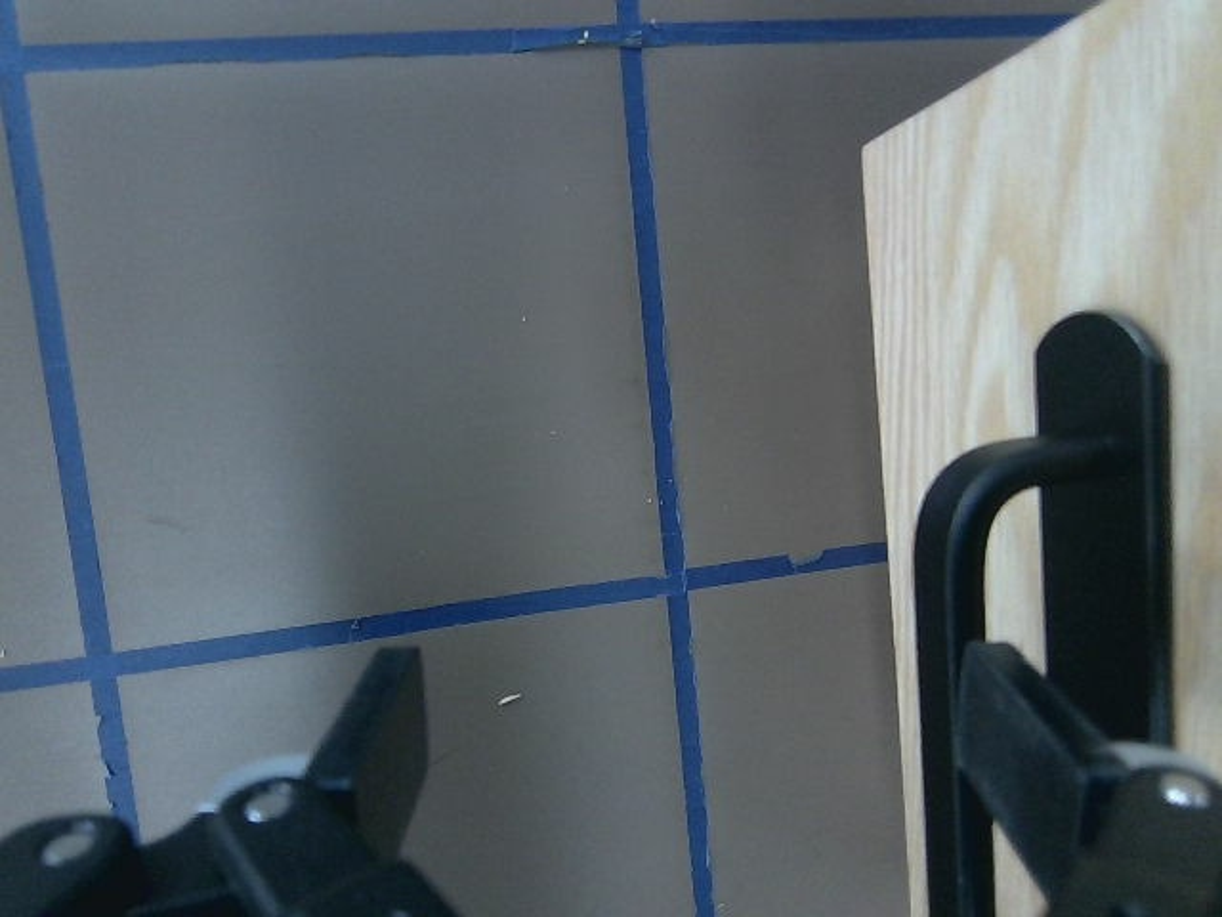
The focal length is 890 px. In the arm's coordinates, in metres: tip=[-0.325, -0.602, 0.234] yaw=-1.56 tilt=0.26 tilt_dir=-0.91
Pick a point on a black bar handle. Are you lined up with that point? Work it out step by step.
Black bar handle: at (1102, 478)
Spot straight below the gripper: (555, 517)
Offset right in the image ≈ 0.096 m
Offset up in the image ≈ 0.030 m
Image right, in the arm's axes = (cos(yaw), sin(yaw)) = (cos(-1.56), sin(-1.56)) = (0.011, -1.000)
Image up, in the arm's axes = (-sin(yaw), cos(yaw)) = (1.000, 0.011)
Move = offset right × image right + offset up × image up = 0.096 × (0.011, -1.000) + 0.030 × (1.000, 0.011) = (0.031, -0.096) m
Target = tip + move = (-0.325, -0.602) + (0.031, -0.096) = (-0.294, -0.698) m
Length of the move = √(0.031² + (-0.096)²) = 0.101 m
Lined up (within 0.02 m)? 0.101 ≥ 0.02, so no
